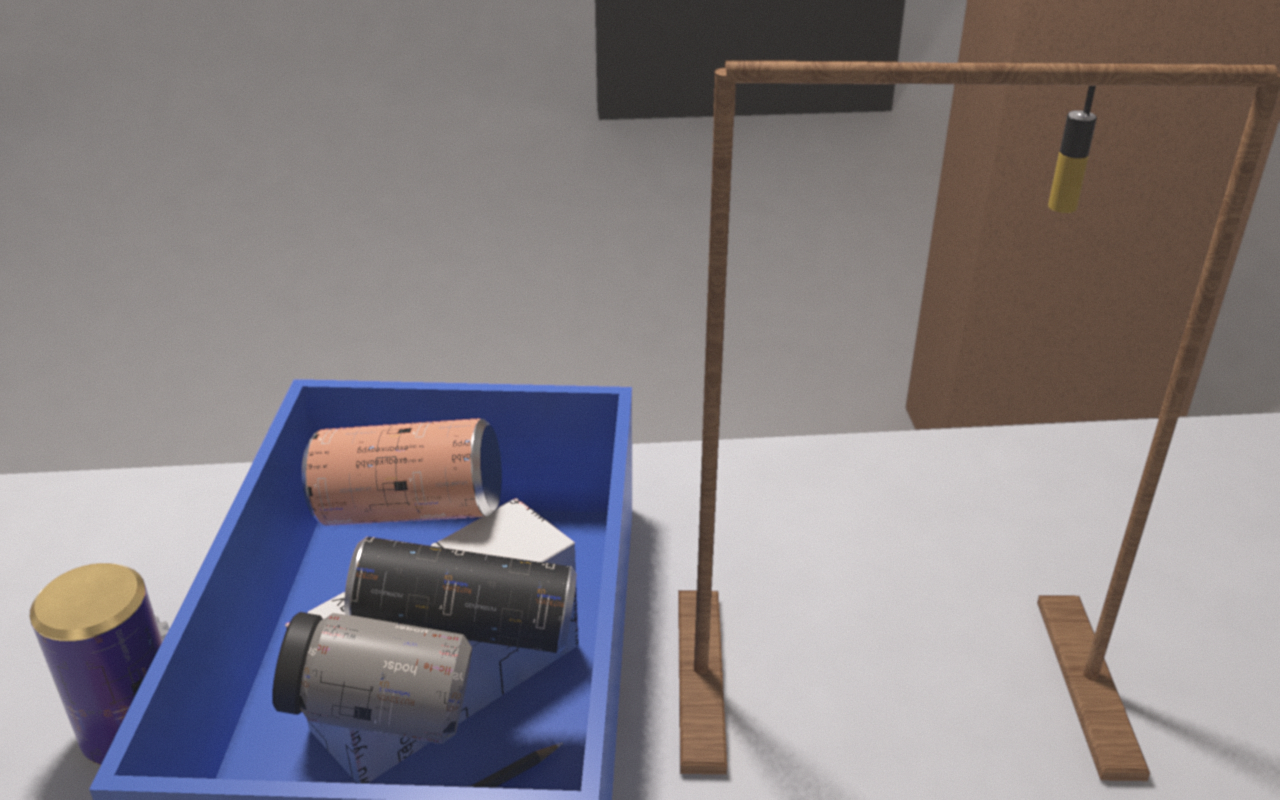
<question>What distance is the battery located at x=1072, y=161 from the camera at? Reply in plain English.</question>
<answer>Close to 61.0 cm.</answer>
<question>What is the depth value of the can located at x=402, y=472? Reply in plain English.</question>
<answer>Approximately 79.6 cm.</answer>
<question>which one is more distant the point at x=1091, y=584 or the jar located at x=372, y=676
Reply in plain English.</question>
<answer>It would be the point at x=1091, y=584.</answer>
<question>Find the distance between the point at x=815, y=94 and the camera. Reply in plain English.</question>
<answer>363.9 cm.</answer>
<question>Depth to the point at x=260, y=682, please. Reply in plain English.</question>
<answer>Estimated at 83.3 cm.</answer>
